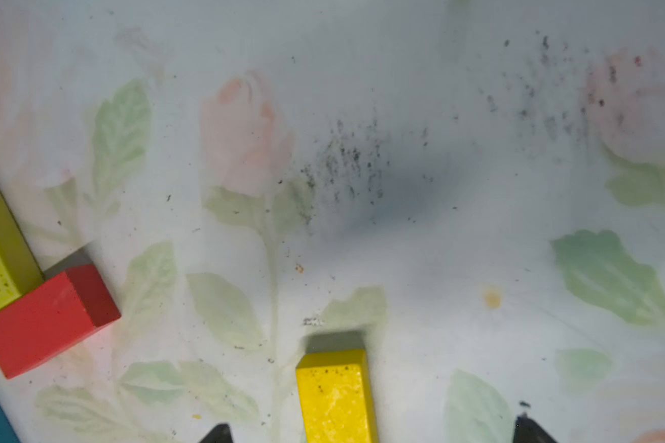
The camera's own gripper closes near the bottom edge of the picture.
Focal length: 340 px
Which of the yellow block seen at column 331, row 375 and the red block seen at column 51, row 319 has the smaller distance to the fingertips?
Looks like the yellow block.
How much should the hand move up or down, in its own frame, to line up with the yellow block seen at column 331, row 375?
It's 2.7 cm down.
